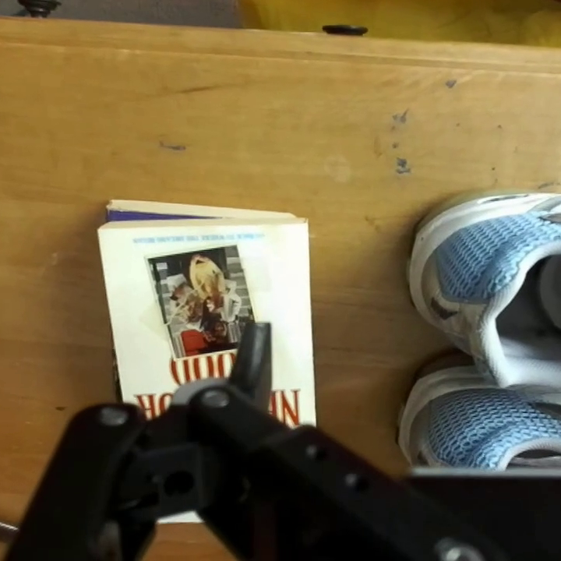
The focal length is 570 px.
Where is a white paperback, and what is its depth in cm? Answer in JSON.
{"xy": [205, 263], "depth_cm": 29.3}
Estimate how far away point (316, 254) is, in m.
0.339
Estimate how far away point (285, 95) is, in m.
0.313
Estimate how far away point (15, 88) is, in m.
0.315
